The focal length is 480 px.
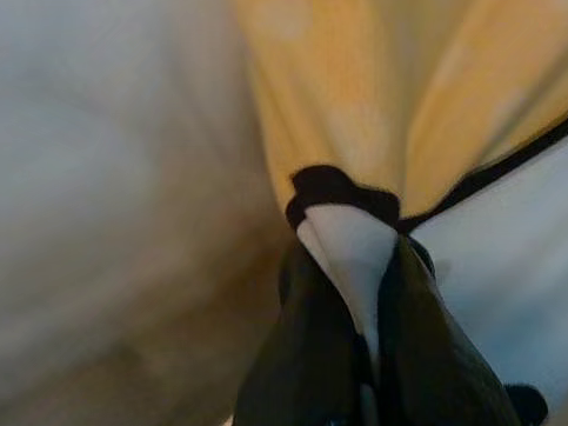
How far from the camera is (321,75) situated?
0.077 metres

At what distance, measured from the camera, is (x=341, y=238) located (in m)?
0.069

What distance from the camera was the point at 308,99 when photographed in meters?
0.077

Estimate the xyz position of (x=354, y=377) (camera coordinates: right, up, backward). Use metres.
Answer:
(0.009, -0.021, -0.061)

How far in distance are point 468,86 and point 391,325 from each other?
6.0 centimetres

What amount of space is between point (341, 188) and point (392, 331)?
2.3 cm

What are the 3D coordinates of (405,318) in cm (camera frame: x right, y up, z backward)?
(1.6, -1.4, -6.4)

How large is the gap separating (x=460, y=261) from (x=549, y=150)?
0.037 metres

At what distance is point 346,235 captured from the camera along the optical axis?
70 mm

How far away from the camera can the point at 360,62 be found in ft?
0.249

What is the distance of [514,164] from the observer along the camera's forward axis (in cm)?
11.3

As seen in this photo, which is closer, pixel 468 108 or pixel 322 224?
pixel 322 224

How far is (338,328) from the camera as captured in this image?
0.064 meters

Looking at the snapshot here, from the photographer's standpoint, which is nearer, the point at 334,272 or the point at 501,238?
the point at 334,272

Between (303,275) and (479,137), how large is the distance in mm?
56

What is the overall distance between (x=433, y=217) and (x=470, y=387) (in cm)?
5.7

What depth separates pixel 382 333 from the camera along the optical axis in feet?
0.213

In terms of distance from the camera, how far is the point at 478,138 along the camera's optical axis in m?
0.101

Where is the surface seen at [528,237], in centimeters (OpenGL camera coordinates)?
(5.9, -0.6, -11.2)

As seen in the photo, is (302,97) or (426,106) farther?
(426,106)
